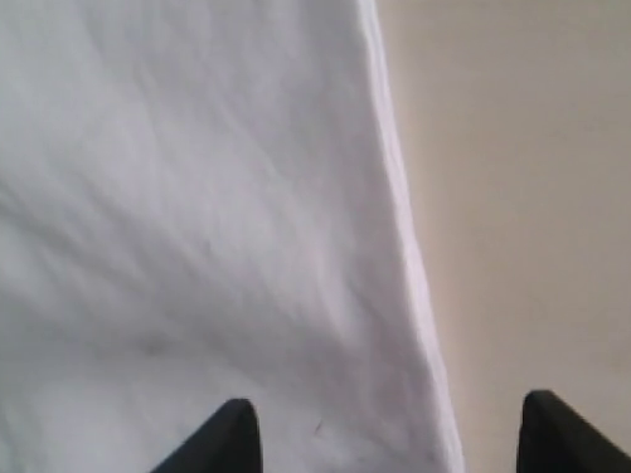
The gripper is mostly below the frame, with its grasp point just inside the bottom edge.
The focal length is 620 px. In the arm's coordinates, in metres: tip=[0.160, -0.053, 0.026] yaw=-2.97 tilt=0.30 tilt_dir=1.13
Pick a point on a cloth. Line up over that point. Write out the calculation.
Cloth: at (200, 239)
Going straight down, the gripper lands at: (416, 333)
Gap right in the picture ≈ -0.052 m
Gap up in the picture ≈ 0.020 m
Picture right, in the arm's axes = (cos(yaw), sin(yaw)) = (cos(-2.97), sin(-2.97)) = (-0.985, -0.171)
Picture up, in the arm's axes = (-sin(yaw), cos(yaw)) = (0.171, -0.985)
Move = gap right × picture right + gap up × picture up = -0.052 × (-0.985, -0.171) + 0.020 × (0.171, -0.985) = (0.055, -0.011) m
Goal = tip + move = (0.160, -0.053) + (0.055, -0.011) = (0.215, -0.064) m
Distance to move = √(0.055² + (-0.011)²) = 0.056 m
Already lined up (within 0.02 m)? 0.056 ≥ 0.02, so no
